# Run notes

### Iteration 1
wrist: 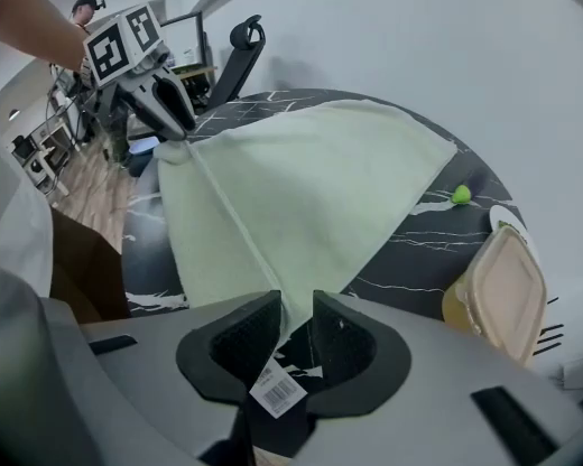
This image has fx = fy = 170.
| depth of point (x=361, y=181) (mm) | 207 |
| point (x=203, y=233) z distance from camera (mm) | 163 |
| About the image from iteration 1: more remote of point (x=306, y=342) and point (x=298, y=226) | point (x=298, y=226) |

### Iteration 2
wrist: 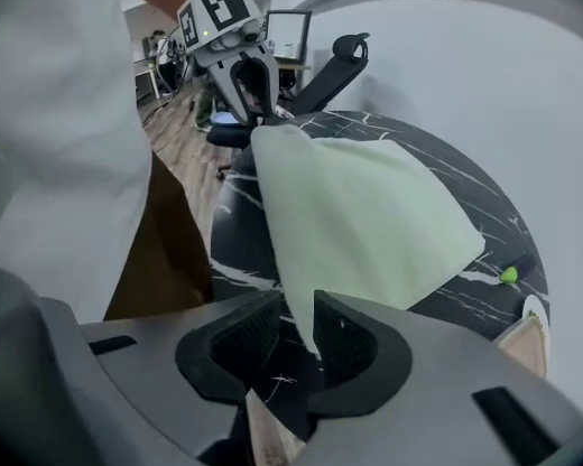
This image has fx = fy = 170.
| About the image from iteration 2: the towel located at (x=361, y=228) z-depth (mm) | 196 |
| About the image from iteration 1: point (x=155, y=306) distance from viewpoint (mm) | 127 |
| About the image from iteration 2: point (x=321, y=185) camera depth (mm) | 220 |
